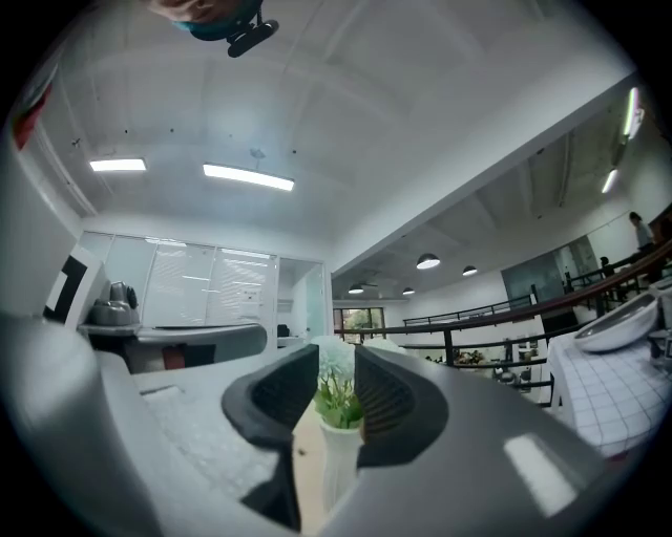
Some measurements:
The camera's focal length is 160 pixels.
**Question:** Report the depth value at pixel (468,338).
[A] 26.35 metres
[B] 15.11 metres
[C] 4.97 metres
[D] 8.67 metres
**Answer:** [C]

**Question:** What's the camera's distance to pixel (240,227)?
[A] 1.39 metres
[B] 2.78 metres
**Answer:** [B]

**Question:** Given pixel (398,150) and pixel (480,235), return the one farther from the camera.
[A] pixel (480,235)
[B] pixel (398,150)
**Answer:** [A]

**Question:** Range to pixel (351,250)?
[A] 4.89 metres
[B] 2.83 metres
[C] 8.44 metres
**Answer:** [B]

